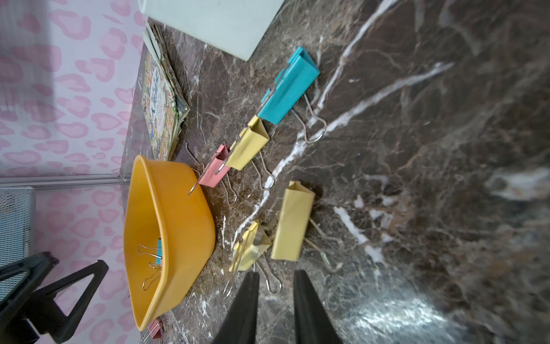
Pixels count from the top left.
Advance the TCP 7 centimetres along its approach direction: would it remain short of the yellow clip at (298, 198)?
No
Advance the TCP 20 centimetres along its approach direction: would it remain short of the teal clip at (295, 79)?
No
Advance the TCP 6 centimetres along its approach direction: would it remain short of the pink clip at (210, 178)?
Yes
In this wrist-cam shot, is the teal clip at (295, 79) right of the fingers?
Yes
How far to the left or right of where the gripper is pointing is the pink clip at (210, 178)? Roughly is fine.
0.07 metres to the left
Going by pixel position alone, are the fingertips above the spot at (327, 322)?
Yes
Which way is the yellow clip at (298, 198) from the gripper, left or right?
Right
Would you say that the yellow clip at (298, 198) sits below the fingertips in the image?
No
